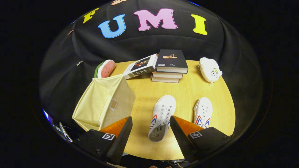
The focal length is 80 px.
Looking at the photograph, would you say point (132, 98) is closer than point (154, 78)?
Yes

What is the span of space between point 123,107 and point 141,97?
14.4cm

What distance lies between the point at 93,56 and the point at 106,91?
82.4 centimetres

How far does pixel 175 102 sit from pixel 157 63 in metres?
0.258

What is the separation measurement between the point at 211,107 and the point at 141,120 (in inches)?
13.05

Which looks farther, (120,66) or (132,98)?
(120,66)

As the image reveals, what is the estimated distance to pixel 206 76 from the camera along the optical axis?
1.233 ft

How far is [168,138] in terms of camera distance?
24.1 centimetres

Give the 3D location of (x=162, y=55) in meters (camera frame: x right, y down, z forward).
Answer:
(0.072, -0.239, 0.471)

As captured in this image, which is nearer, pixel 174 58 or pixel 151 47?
pixel 174 58

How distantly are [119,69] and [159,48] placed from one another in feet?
1.560

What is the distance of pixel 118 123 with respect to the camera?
0.348 ft

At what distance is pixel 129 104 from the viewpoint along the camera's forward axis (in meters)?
0.344

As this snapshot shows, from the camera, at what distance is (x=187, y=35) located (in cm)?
50.4

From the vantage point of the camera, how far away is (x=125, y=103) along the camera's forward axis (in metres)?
0.307

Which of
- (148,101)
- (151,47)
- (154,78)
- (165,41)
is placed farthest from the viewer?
(151,47)

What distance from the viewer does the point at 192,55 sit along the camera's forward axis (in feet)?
2.221

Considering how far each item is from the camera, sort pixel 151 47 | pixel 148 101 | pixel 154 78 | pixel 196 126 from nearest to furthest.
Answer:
pixel 196 126 → pixel 148 101 → pixel 154 78 → pixel 151 47

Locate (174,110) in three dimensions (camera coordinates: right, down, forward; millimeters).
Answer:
(97, 113, 300)

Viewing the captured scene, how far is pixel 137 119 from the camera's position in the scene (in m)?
0.329

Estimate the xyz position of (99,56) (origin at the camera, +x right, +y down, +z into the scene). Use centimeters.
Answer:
(-70.1, -46.4, 76.4)

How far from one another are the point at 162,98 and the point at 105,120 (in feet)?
0.829

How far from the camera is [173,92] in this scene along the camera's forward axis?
0.403 metres
